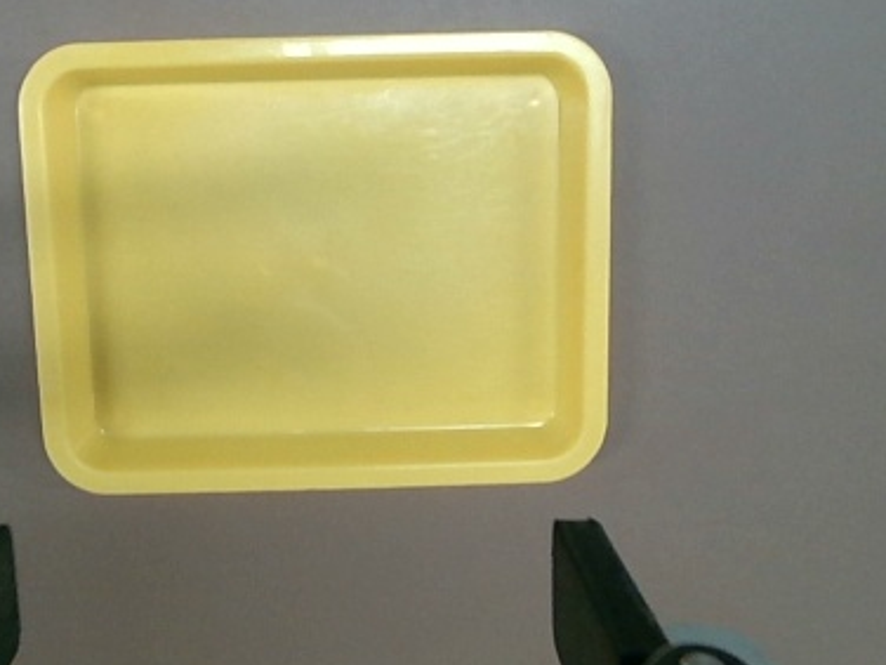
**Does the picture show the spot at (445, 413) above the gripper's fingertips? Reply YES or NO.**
YES

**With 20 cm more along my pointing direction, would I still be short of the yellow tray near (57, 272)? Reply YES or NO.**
YES

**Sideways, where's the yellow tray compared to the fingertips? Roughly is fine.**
15 cm to the left

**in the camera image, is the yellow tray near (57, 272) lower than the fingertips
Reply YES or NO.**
NO

